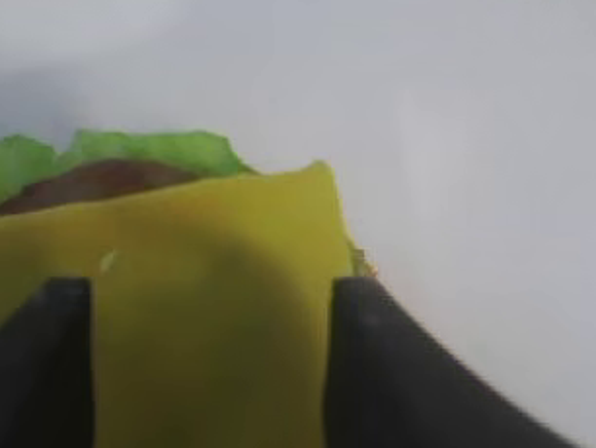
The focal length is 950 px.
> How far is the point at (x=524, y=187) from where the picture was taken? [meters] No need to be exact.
0.19 m.
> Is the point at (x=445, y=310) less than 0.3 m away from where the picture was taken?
Yes.
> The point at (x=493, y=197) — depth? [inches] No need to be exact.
8 in.
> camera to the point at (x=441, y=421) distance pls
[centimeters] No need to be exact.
8 cm.
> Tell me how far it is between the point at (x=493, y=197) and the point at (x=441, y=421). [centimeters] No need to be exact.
11 cm.
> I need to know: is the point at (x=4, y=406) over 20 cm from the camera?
No.
